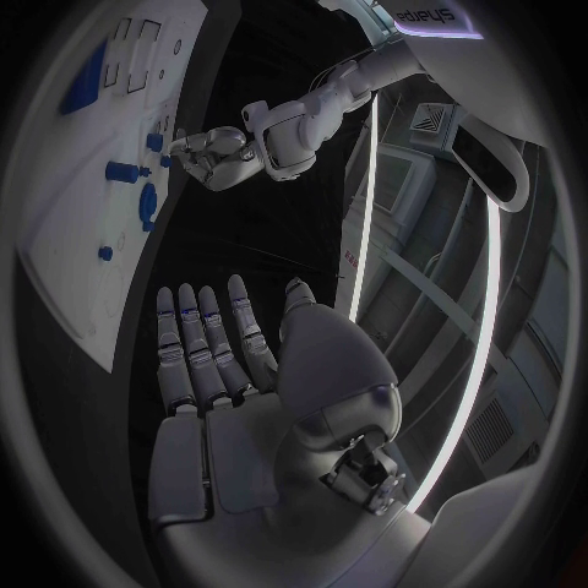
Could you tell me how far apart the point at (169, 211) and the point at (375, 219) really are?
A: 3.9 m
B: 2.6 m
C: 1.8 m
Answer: B
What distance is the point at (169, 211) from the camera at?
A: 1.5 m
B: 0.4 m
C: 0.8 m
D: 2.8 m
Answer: B
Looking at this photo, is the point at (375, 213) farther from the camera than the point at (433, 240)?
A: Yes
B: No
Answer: A
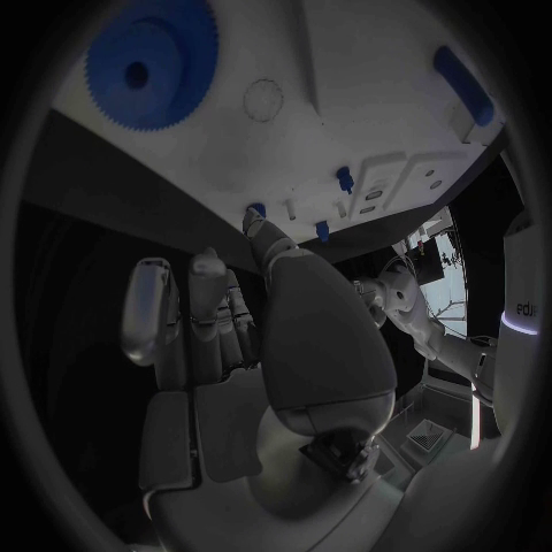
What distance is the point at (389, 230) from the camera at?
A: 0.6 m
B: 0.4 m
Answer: B
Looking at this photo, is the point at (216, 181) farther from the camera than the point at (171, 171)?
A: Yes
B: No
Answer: A
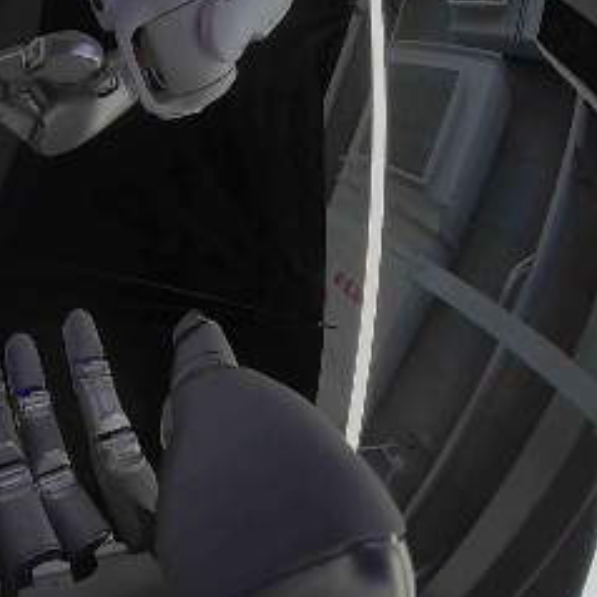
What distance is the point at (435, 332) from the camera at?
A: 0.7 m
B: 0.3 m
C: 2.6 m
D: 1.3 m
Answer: C
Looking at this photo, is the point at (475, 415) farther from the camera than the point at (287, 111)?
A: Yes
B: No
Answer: A
